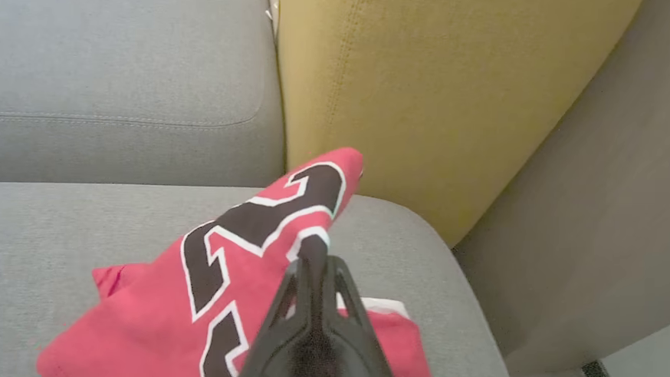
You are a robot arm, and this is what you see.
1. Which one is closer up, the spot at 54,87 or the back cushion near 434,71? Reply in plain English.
Between the spot at 54,87 and the back cushion near 434,71, the one closer to the camera is the back cushion near 434,71.
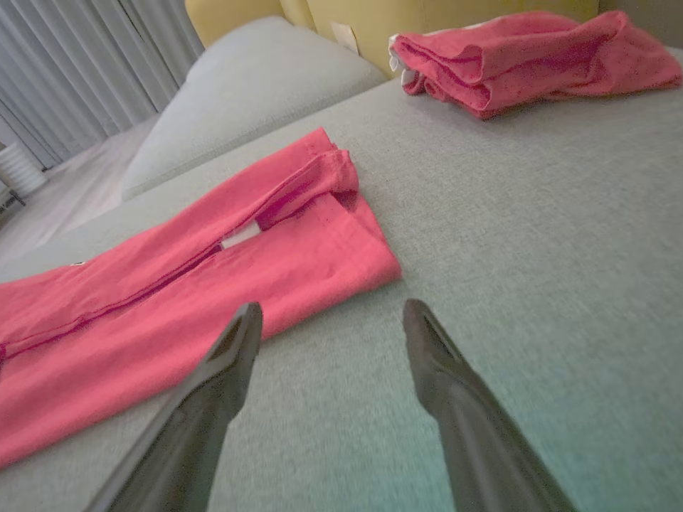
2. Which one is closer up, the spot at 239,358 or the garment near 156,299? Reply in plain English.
Between the spot at 239,358 and the garment near 156,299, the one closer to the camera is the spot at 239,358.
